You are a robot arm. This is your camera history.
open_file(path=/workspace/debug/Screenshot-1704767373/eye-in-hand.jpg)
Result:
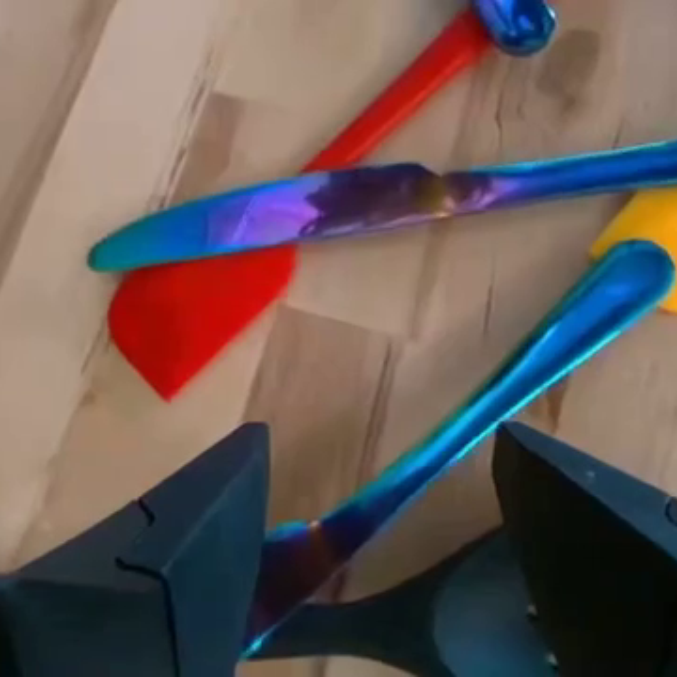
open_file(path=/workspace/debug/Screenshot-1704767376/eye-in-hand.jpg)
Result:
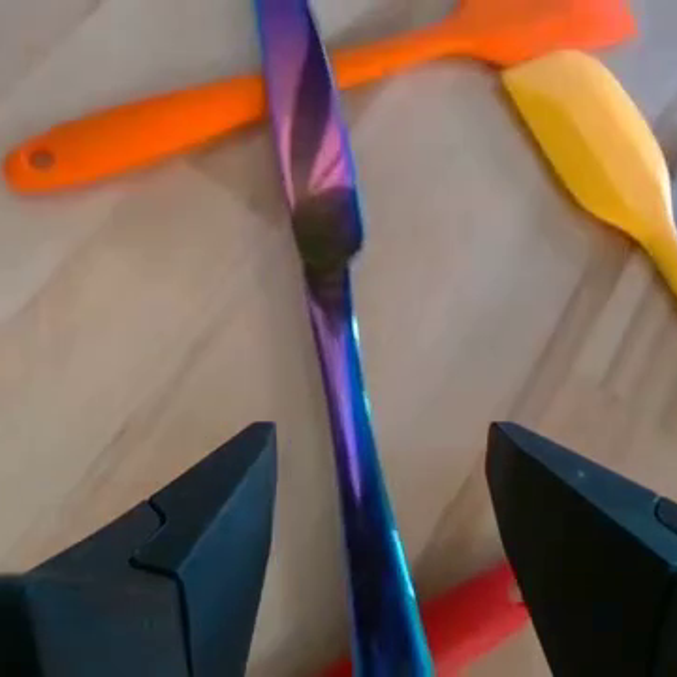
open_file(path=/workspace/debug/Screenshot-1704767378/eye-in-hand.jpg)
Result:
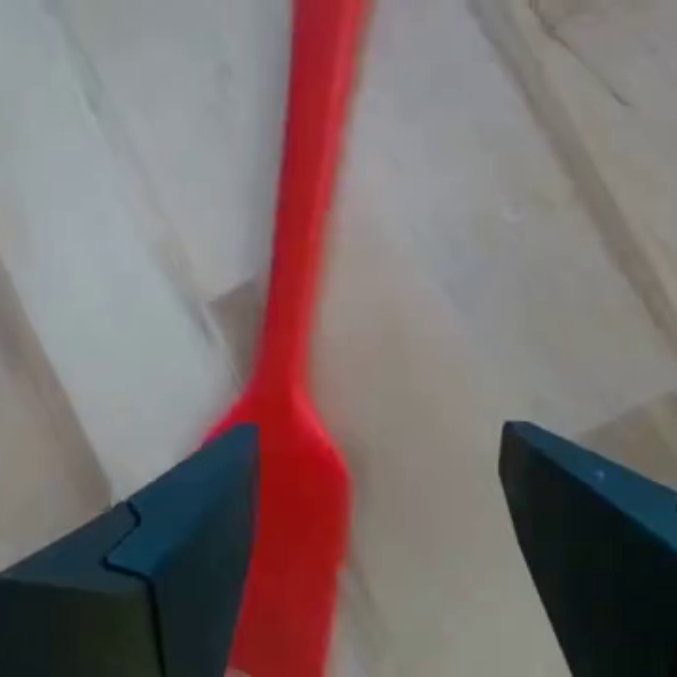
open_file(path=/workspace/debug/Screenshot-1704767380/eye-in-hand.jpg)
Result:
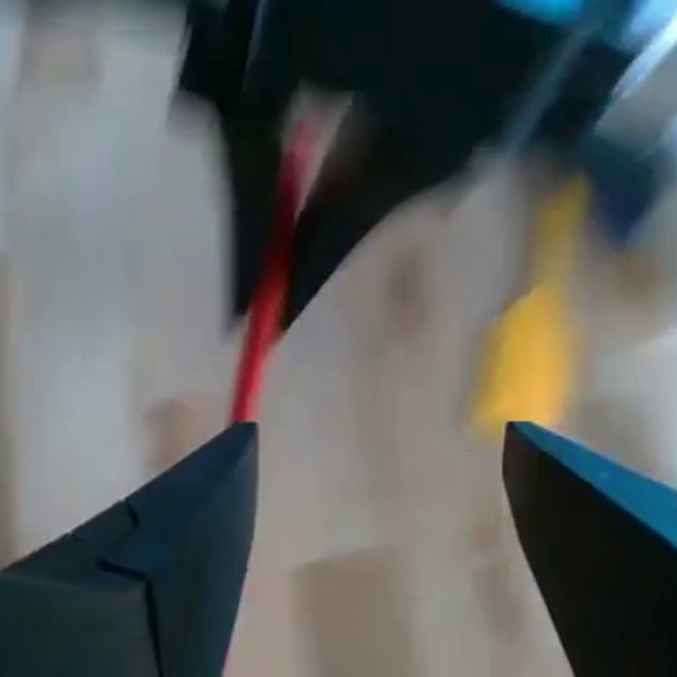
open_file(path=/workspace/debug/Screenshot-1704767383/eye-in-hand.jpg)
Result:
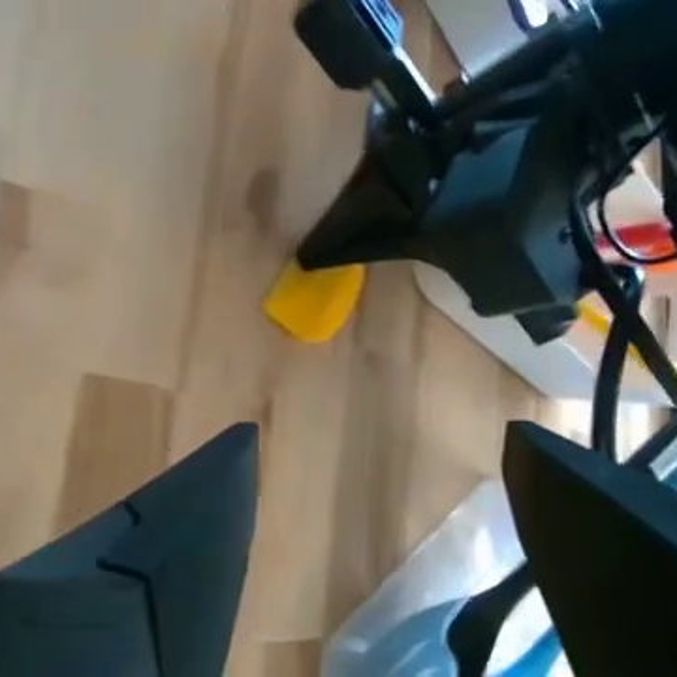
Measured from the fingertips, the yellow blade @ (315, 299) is 200 mm away.
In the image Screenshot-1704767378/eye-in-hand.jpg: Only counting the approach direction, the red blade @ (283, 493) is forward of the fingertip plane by 19 mm.
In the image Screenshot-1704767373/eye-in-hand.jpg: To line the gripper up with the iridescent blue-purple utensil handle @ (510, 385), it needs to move 38 mm to the right.
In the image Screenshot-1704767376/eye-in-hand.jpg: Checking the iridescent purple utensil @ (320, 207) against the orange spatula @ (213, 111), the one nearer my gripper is the iridescent purple utensil.
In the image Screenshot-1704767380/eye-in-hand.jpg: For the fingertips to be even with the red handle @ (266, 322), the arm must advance 74 mm.
